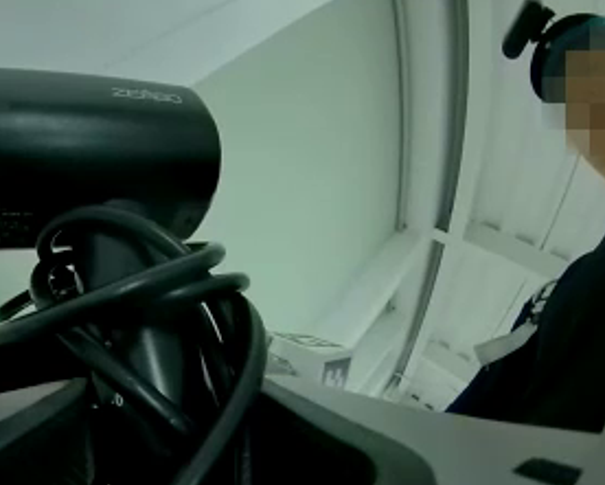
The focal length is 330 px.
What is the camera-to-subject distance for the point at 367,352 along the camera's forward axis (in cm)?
302.0

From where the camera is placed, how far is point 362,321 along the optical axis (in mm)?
1996

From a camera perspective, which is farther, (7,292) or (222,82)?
(222,82)

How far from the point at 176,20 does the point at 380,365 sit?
3.380m

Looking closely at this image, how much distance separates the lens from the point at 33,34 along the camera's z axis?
256 millimetres

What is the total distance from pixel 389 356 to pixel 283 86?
3146 millimetres

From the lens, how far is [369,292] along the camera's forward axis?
2088mm

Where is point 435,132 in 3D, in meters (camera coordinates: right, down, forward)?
(0.697, -0.534, 1.737)

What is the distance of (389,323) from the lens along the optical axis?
319.1 centimetres

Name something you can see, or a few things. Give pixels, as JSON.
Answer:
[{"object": "dryer", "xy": [58, 161]}, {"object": "cord", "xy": [189, 415]}]

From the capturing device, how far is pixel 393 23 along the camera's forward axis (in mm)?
1338

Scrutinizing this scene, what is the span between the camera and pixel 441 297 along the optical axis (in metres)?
2.885

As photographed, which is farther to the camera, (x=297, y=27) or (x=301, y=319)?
(x=301, y=319)

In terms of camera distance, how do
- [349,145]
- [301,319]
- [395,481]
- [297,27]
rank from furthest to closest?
[301,319] → [349,145] → [297,27] → [395,481]

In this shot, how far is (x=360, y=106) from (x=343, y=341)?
1213 mm

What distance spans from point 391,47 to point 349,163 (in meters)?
0.549

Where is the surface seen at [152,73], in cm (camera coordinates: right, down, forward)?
(-20.3, -25.2, 41.4)

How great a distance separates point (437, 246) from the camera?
256.0 centimetres
